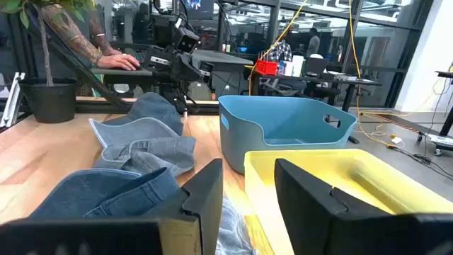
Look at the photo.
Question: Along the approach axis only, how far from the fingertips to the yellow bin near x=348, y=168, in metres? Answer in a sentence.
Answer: Depth-wise, along the approach, the yellow bin near x=348, y=168 lies in front of the fingers by 0.306 metres.

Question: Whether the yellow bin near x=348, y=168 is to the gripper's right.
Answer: yep

